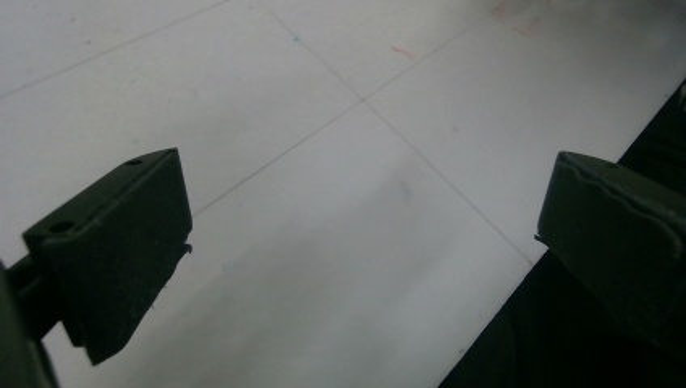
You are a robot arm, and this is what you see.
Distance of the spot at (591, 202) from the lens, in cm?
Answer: Roughly 7.0 cm.
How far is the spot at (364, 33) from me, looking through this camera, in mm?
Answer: 191 mm, roughly.
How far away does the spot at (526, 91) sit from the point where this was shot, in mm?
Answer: I'd say 192 mm.
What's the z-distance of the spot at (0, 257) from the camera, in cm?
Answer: It's about 12.0 cm away.
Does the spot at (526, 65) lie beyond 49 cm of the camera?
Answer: no
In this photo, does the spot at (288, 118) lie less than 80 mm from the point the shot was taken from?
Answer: no
